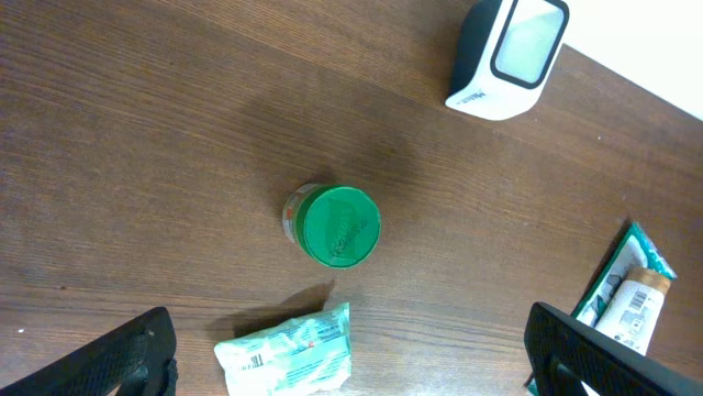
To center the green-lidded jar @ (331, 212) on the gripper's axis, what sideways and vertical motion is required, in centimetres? 1.7 left / 5.9 down
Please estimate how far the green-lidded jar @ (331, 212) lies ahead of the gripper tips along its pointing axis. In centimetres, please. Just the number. 17.3
